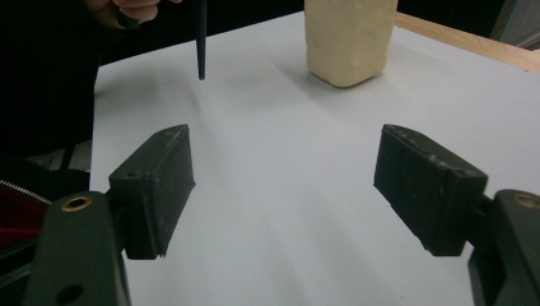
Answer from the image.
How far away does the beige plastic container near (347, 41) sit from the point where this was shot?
approx. 298 millimeters
